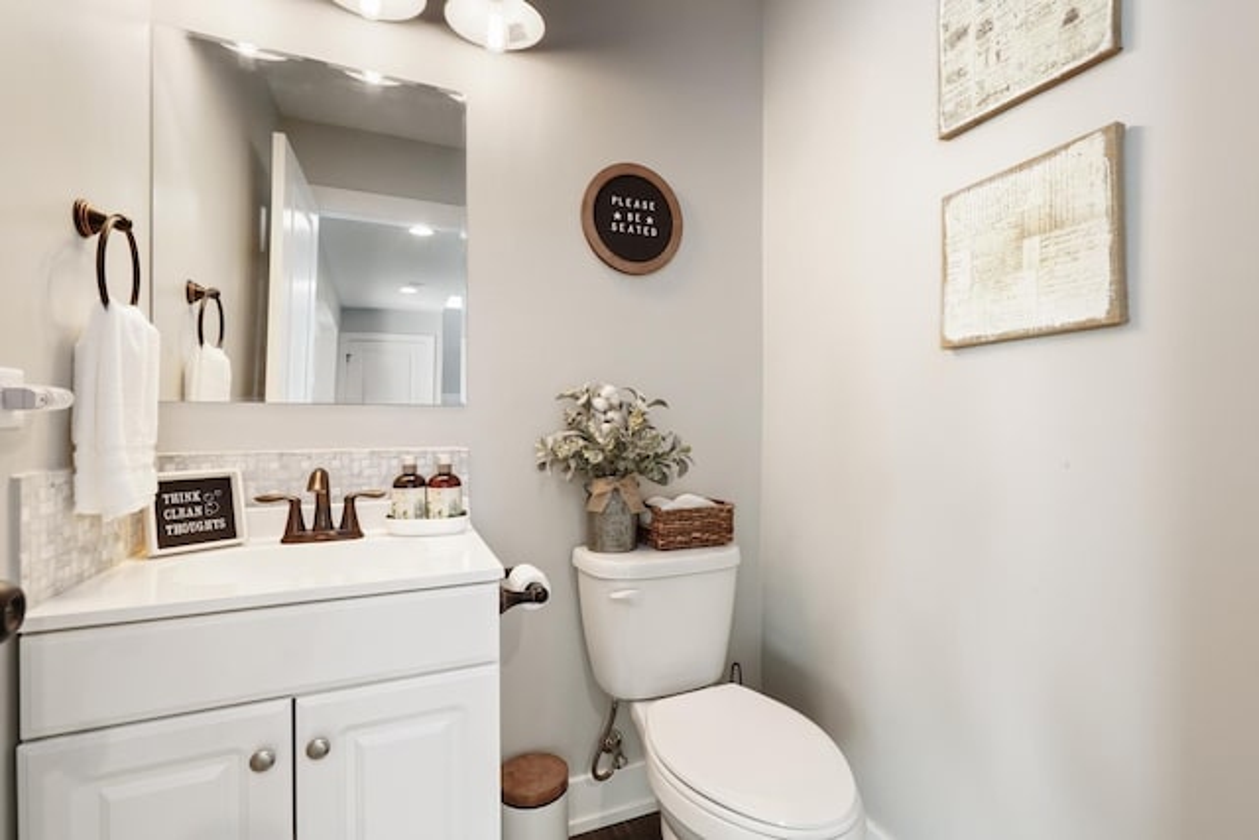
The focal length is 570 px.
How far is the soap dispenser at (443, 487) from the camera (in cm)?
135.2
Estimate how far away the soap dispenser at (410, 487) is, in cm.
133.9
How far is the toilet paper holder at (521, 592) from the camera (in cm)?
117.5
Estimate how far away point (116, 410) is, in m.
0.91
